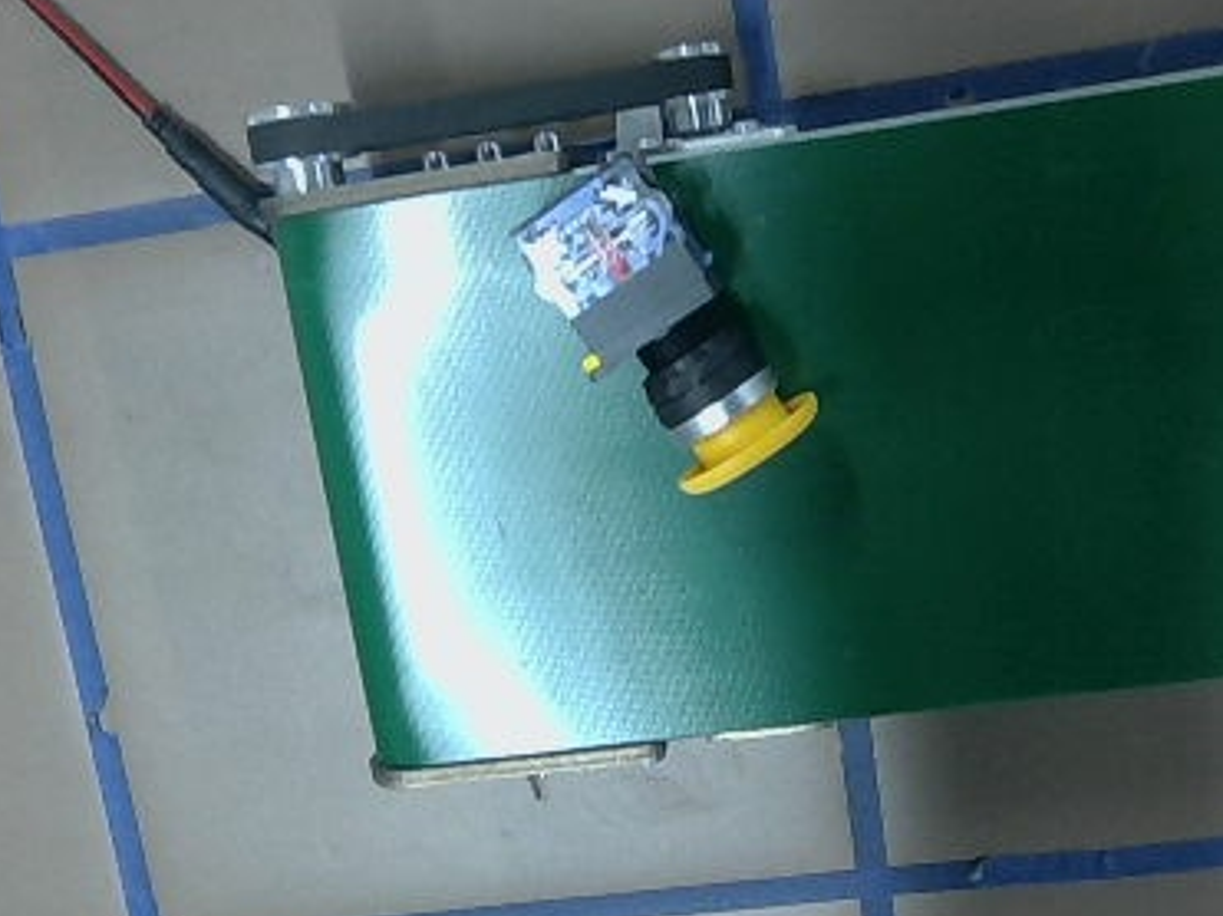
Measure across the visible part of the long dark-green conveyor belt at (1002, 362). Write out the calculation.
Real size ≈ 14.6 cm
Edges: (968, 112), (1049, 693)
Size in pixels = √((1049 − 968)² + (693 − 112)²) = 587 px
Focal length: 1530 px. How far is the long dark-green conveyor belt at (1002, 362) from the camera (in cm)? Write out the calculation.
Distance from the camera = focal length × real size ÷ size in pixels = 1530 × 14.6 ÷ 587 = 38.1 cm
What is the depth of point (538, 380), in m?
0.385
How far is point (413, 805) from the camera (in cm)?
49.2
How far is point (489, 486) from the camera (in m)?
0.392
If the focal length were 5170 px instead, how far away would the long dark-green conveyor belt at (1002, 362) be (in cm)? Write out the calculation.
Distance from the camera = focal length × real size ÷ size in pixels = 5170 × 14.6 ÷ 587 = 128.6 cm
